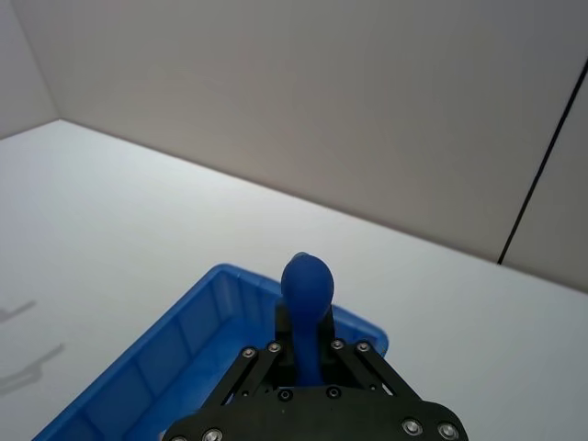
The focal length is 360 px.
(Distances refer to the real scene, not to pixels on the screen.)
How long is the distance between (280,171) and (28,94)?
0.633 m

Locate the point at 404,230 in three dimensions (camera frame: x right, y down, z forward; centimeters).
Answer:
(15.7, 1.3, 50.6)

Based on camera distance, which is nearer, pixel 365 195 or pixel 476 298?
pixel 476 298

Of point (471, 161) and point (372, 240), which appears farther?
point (372, 240)

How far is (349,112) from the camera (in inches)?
17.95

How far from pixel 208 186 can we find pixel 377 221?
281mm

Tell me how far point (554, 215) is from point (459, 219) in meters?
0.098

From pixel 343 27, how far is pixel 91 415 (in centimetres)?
43.7

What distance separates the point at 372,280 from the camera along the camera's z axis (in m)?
0.434

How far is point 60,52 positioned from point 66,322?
1.980 feet

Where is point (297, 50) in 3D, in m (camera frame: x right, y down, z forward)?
(0.006, -0.212, 0.448)

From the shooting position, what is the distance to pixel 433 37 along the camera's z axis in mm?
360

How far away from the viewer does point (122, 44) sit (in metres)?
0.614

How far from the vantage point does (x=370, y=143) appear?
1.519ft

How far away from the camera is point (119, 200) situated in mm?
582

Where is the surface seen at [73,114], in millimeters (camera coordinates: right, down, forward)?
(-509, -248, 835)

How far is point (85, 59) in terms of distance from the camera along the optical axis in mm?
693

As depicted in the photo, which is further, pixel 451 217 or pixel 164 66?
pixel 164 66

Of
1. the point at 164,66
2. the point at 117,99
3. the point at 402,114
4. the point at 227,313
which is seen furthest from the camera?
the point at 117,99

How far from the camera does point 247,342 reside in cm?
36.5

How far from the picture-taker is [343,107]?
0.457 meters

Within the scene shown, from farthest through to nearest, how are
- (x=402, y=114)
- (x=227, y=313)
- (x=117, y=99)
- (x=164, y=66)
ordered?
(x=117, y=99)
(x=164, y=66)
(x=402, y=114)
(x=227, y=313)

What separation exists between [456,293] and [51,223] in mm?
573
